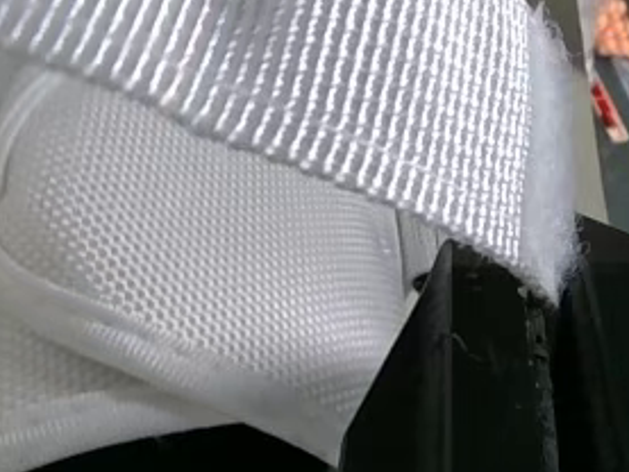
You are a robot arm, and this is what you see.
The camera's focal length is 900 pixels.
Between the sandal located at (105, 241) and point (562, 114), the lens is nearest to point (562, 114).
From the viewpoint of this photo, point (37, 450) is 113 mm away.
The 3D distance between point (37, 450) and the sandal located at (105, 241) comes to 26 mm.
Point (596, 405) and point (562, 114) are 28 mm apart.
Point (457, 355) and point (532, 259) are 11 mm apart.
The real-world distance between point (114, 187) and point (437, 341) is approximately 66 mm.
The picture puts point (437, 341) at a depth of 68 mm.
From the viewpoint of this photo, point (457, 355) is 65 mm away.
